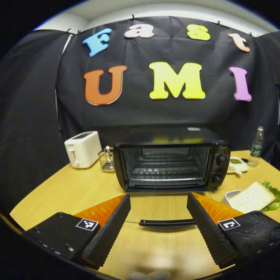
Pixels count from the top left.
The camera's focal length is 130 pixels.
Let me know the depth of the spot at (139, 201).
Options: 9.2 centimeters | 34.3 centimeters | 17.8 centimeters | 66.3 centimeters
34.3 centimeters
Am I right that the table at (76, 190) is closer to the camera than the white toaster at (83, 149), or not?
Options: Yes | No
Yes
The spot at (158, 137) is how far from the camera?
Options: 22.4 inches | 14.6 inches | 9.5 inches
14.6 inches
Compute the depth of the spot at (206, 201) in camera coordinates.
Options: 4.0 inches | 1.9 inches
4.0 inches
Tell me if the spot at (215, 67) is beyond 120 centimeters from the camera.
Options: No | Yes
No
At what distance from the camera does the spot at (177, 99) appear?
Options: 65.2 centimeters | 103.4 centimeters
65.2 centimeters
